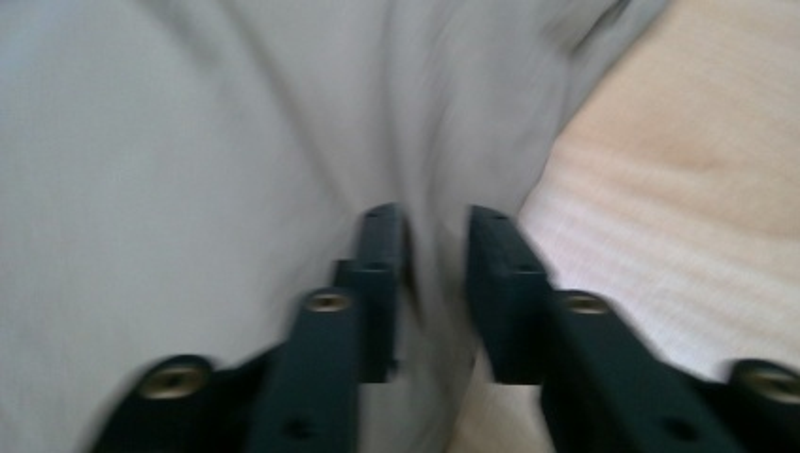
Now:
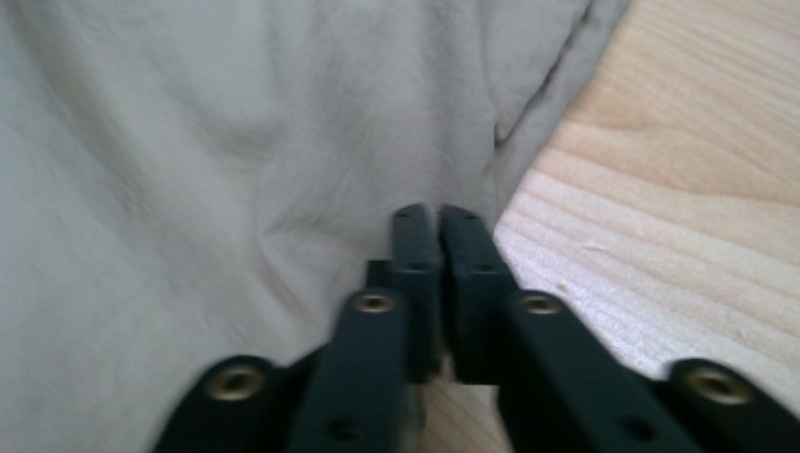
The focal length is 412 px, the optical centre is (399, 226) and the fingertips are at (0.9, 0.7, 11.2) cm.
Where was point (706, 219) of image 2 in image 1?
[786, 263]
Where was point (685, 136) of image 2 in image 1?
[758, 176]
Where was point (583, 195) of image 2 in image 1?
[651, 233]
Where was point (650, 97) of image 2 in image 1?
[717, 134]
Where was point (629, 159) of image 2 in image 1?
[699, 197]
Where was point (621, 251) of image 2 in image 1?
[694, 294]
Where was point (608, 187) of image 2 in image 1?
[678, 226]
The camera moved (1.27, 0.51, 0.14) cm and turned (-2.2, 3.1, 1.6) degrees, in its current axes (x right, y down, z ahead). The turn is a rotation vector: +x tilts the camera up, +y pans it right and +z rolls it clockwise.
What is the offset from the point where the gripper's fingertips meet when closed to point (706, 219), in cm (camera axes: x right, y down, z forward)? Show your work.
Same point in image 1: (786, 263)
Lens distortion: small
Without the rotation = (786, 263) rotated by (2.2, -3.1, -1.6) degrees = (746, 236)
Shift in x = 746 - 706 = 40 px
Pixels from centre = 746 - 399 = 347 px
Depth = (focal length × move right - pixels from centre × move ahead) / shift = (412 × 1.27 - 347 × 0.14) / 40 = (523.24 - 48.58) / 40 = 474.66 / 40 = 11.9 cm
Right of the camera = (x - centre x) × depth / focal length = (706 - 399) × 11.9 / 412 = 8.9 cm
Down from the camera = (y - centre y) × depth / focal length = (219 - 226) × 11.9 / 412 = -0.2 cm
Offset = (right, down, depth) - fingertips = (8.9, -0.2, 11.9) - (0.9, 0.7, 11.2) = (8.0, -0.9, 0.7) cm
Would the fingertips close on that exact spot? no
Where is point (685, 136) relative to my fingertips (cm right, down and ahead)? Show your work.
Same point in image 1: (758, 176)
Lens distortion: small
Without the rotation = (758, 176) rotated by (2.2, -3.1, -1.6) degrees = (721, 153)
Shift in x = 721 - 685 = 36 px
Pixels from centre = 721 - 399 = 322 px
Depth = (focal length × move right - pixels from centre × move ahead) / shift = (412 × 1.27 - 322 × 0.14) / 36 = (523.24 - 45.08) / 36 = 478.16 / 36 = 13.3 cm
Right of the camera ≈ 9.4 cm
Down from the camera ≈ -2.9 cm
Offset = (right, down, depth) - fingertips = (9.4, -2.9, 13.3) - (0.9, 0.7, 11.2) = (8.5, -3.6, 2.1) cm
Would the fingertips close on that exact spot? no
